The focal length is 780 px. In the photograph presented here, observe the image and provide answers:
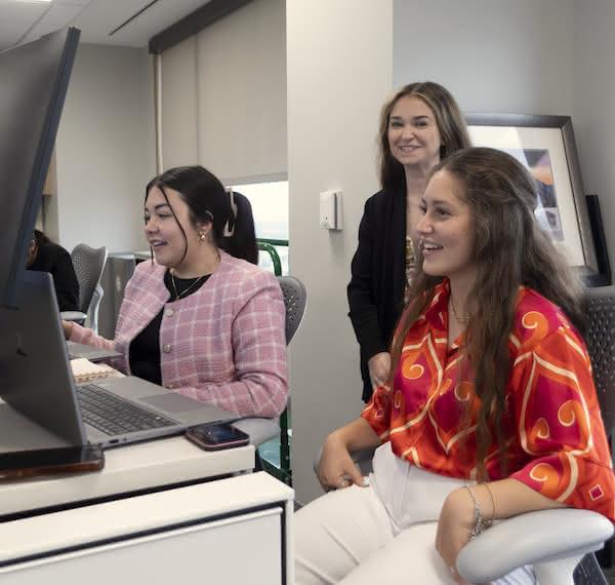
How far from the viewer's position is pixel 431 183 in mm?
1452

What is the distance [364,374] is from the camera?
2303mm

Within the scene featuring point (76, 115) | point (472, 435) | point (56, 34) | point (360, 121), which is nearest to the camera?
point (56, 34)

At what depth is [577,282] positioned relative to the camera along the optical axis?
138cm

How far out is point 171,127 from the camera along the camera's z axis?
6.07 metres

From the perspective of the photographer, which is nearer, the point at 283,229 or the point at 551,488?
the point at 551,488

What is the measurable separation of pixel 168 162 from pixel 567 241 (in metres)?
4.32

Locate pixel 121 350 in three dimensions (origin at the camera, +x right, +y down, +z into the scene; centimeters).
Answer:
(-45, 14, 191)

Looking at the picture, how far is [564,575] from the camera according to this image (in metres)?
1.10

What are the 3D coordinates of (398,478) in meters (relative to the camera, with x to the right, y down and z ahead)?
(0.16, 0.33, 1.39)

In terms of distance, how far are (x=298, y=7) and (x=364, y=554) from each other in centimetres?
205

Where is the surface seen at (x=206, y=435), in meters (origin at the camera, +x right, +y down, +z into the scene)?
(-0.12, 0.17, 0.93)

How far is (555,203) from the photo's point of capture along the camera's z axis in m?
2.45

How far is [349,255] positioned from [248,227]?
1.96ft

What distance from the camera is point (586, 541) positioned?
1.08 meters

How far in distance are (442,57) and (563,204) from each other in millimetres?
594

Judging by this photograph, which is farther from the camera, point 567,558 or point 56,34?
point 567,558

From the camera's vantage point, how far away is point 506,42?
8.14ft

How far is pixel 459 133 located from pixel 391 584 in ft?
4.37

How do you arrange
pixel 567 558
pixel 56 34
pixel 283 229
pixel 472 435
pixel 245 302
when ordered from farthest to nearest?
pixel 283 229
pixel 245 302
pixel 472 435
pixel 567 558
pixel 56 34

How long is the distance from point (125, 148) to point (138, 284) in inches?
193

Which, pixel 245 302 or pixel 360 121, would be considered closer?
pixel 245 302

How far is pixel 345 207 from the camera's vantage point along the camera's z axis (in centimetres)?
263
